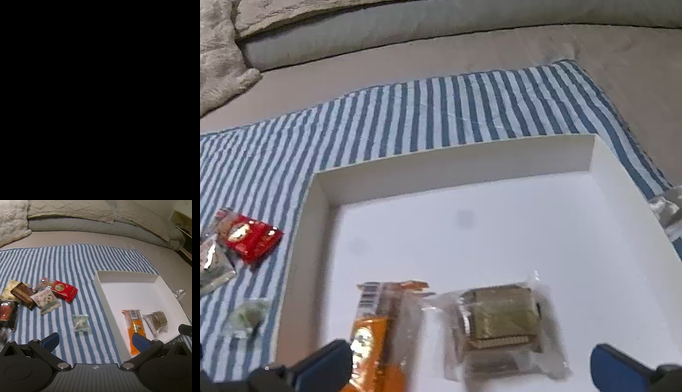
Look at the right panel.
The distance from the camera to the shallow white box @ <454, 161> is 40.6 centimetres.
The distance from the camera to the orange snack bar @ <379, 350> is 24.9 centimetres.
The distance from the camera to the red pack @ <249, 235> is 39.7 centimetres.
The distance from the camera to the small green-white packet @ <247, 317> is 30.6 centimetres.
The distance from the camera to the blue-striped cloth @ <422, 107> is 57.6 centimetres.
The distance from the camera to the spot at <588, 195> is 38.7 centimetres.
